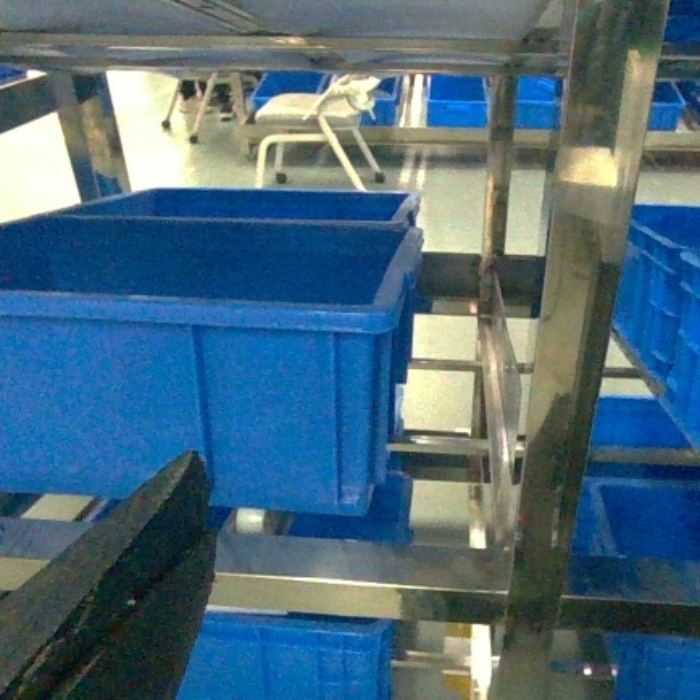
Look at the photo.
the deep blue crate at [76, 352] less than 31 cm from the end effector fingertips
No.

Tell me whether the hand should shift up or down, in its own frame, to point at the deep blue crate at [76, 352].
Down.

